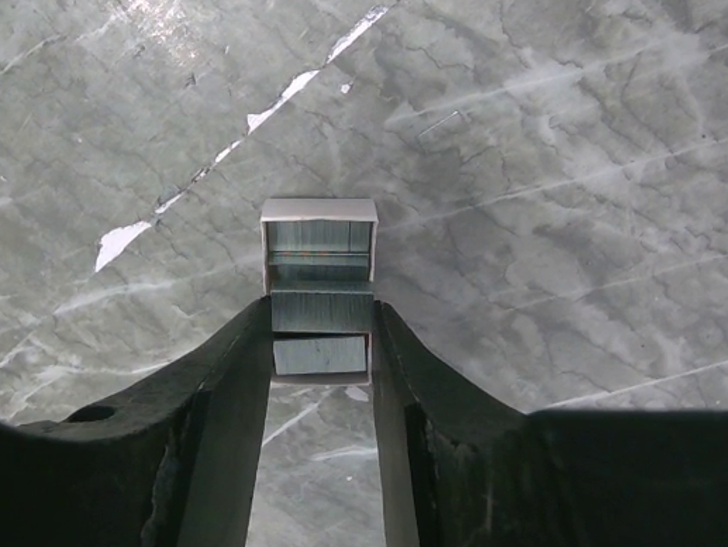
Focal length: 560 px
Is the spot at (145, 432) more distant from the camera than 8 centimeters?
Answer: no
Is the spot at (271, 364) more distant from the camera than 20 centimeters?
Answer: no
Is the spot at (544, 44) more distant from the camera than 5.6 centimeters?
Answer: yes
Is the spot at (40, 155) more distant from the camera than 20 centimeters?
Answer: no
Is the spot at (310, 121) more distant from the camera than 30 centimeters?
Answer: no
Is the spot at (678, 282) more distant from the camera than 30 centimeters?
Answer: no
